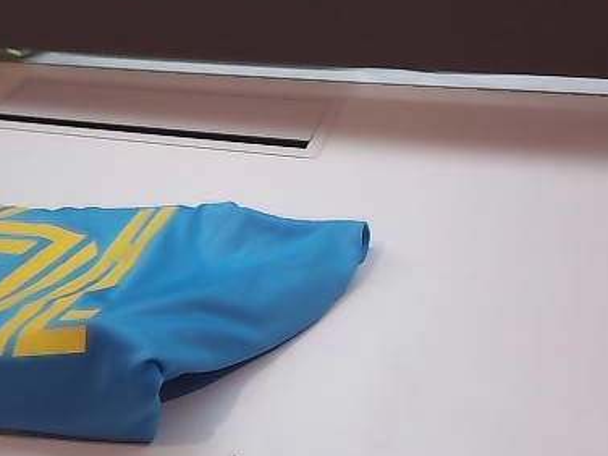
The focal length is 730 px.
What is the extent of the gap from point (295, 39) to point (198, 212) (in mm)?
268

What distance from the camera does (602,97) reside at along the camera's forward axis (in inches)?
28.55

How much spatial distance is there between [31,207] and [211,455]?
317 millimetres

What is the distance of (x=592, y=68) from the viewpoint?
0.694 metres

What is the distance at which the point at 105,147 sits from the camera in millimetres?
707

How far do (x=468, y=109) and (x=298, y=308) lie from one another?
0.328 metres

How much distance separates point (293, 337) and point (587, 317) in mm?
190

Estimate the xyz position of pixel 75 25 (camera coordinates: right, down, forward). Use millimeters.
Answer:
(-256, -228, 802)

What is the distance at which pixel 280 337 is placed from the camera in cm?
48.3

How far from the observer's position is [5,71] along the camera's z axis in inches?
34.35

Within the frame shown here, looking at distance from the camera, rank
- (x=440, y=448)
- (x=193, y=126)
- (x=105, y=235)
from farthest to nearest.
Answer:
1. (x=193, y=126)
2. (x=105, y=235)
3. (x=440, y=448)

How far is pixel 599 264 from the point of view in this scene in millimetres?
540

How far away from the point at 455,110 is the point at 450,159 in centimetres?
8.7

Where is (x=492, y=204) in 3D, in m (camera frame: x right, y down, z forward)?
(0.148, -0.019, 0.601)

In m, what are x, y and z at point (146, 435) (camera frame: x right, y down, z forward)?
(-0.091, 0.120, 0.422)

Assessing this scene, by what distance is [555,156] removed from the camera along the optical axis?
651mm

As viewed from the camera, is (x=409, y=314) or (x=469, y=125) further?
(x=469, y=125)

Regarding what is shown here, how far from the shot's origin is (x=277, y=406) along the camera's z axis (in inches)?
17.70

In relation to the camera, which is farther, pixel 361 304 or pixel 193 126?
pixel 193 126

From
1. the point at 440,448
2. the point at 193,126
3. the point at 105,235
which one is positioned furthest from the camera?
the point at 193,126

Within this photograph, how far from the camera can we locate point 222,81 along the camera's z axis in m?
0.806

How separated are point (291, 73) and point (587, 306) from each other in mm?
422

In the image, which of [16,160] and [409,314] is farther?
[16,160]
